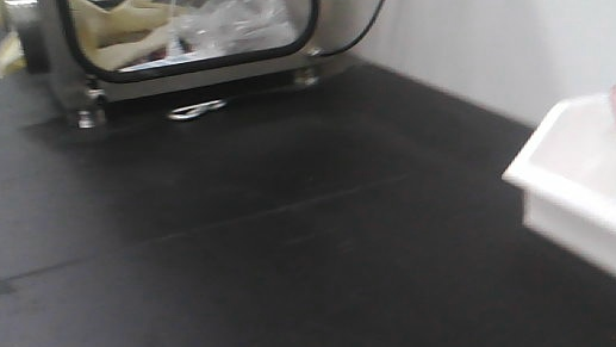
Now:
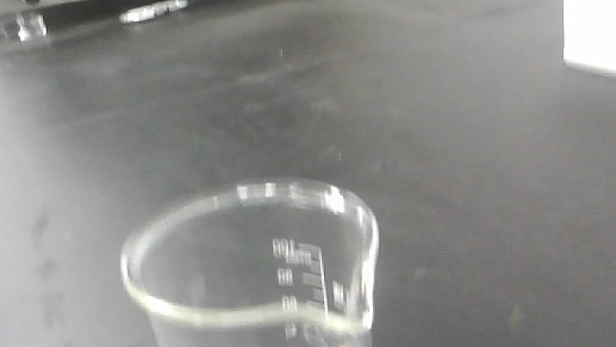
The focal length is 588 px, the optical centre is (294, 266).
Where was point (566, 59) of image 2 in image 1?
[526, 221]
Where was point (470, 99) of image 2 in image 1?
[454, 253]
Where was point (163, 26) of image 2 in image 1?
[205, 128]
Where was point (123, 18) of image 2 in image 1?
[172, 114]
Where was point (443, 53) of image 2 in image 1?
[436, 198]
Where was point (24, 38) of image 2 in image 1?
[85, 127]
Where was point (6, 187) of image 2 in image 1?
[116, 303]
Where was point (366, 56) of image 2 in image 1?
[377, 193]
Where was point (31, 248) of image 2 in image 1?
out of view
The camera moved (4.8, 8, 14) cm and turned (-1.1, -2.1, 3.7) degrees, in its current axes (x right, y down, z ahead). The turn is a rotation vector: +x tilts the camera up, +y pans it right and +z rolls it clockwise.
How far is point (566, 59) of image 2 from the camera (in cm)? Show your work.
Same point in image 1: (526, 221)
Lens distortion: small
With the camera's turn undone = (526, 221) rotated by (1.1, 2.1, -3.7) degrees = (548, 193)
Disparity in y = 193 - 59 = 134 px
Pixels from centre = 193 - 266 = -73 px
Depth = (focal length × move down - pixels from centre × move ahead) / disparity = (588 × 8 - (-73) × 14) / 134 = (4704 - (-1022)) / 134 = 5726 / 134 = 42.7 cm
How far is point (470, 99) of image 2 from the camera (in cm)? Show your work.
Same point in image 1: (454, 253)
Lens distortion: small
With the camera's turn undone = (454, 253) rotated by (1.1, 2.1, -3.7) degrees = (476, 230)
Disparity in y = 230 - 99 = 131 px
Pixels from centre = 230 - 266 = -36 px
Depth = (focal length × move down - pixels from centre × move ahead) / disparity = (588 × 8 - (-36) × 14) / 131 = (4704 - (-504)) / 131 = 5208 / 131 = 39.8 cm
